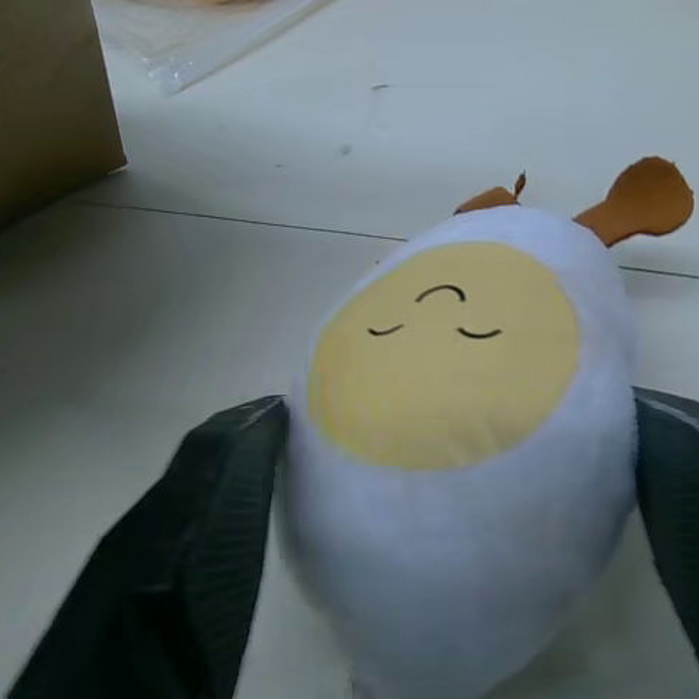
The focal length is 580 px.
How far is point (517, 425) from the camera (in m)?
0.078
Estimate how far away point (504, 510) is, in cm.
7.5
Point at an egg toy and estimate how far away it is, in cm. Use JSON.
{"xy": [460, 423], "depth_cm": 8.0}
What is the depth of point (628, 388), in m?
0.092
